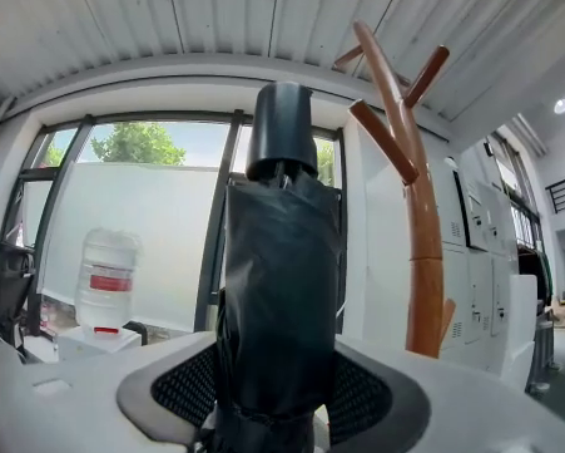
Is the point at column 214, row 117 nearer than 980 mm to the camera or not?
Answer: No.
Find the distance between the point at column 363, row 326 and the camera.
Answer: 912 mm.
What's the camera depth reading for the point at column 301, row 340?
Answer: 77 mm.
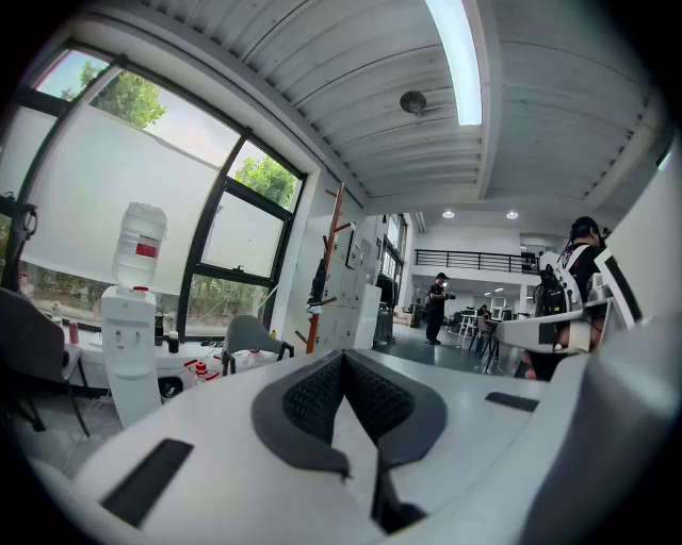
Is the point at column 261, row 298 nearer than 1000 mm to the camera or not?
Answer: No.
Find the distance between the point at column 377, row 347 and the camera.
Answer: 2486 mm.
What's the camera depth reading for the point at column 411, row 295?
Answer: 6289 mm.
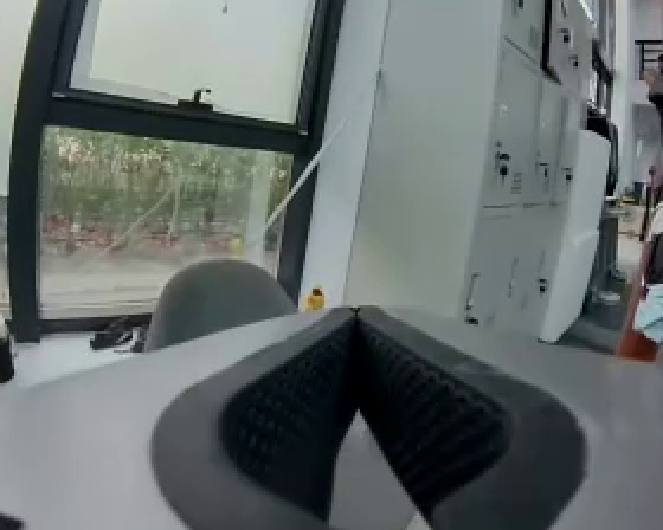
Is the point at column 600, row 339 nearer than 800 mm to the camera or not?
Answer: No.
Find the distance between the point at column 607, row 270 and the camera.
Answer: 2277 mm.
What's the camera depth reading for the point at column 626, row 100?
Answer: 4272 mm.
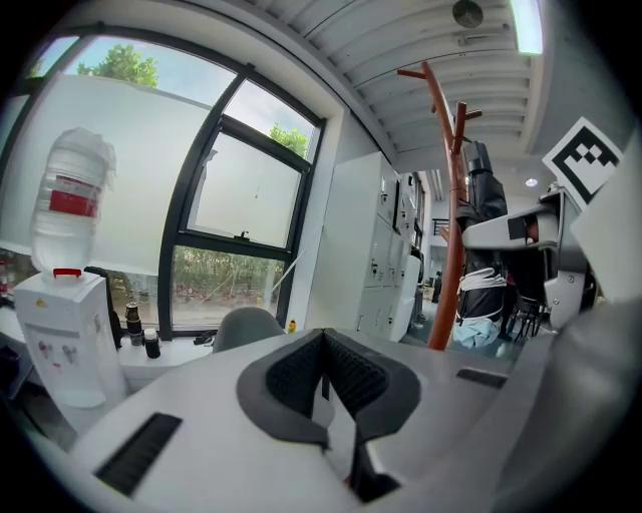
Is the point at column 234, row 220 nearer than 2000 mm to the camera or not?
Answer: Yes.
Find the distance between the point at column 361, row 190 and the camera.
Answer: 910 mm.
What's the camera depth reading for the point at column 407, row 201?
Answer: 1273 mm.
